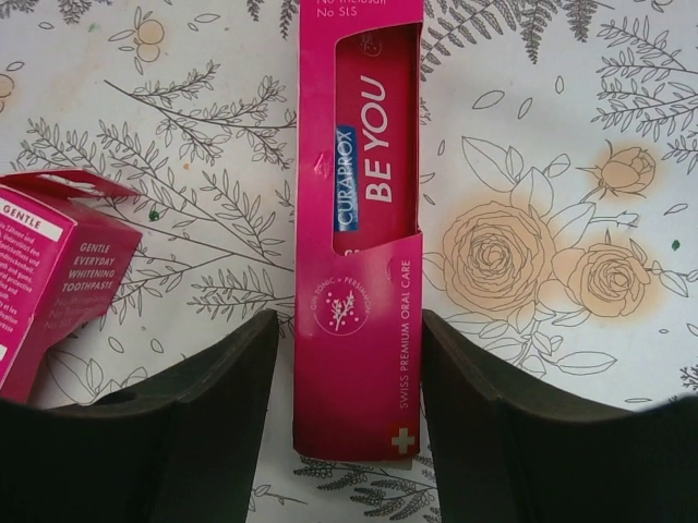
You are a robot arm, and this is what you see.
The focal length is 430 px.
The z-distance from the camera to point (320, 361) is 12 centimetres.
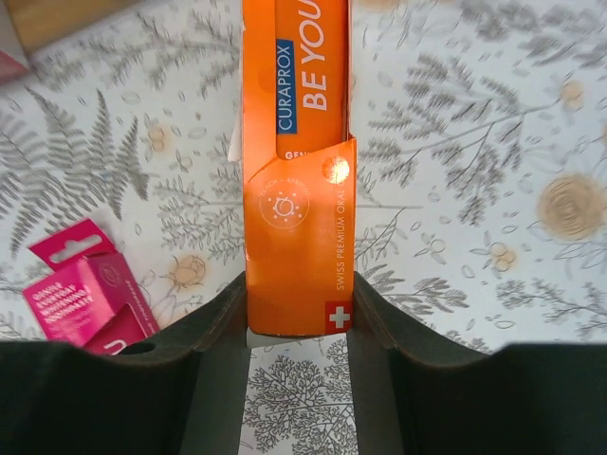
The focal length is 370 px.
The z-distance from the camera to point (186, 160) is 22 centimetres.
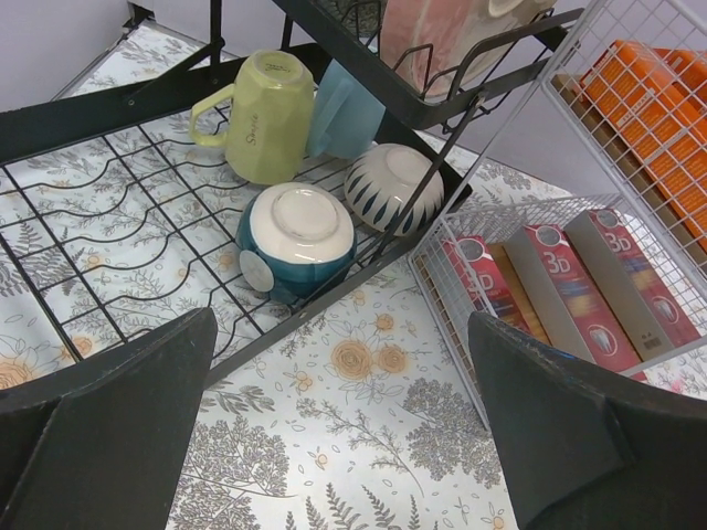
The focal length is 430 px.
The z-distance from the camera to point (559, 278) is 47 centimetres.
